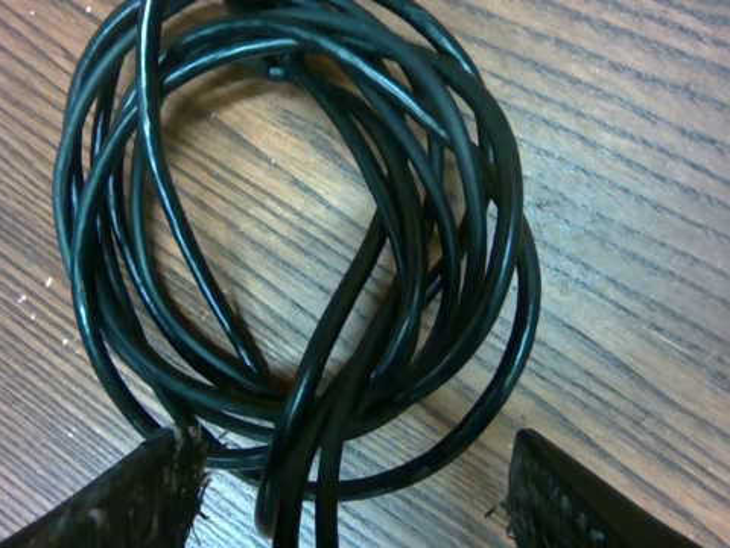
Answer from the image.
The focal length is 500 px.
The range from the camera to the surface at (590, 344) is 0.140 m.
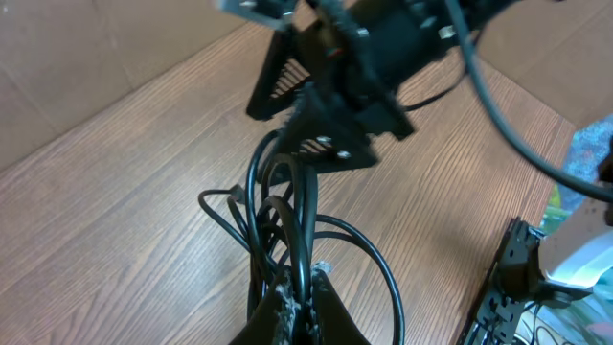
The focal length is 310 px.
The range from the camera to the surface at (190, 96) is 0.627 m.
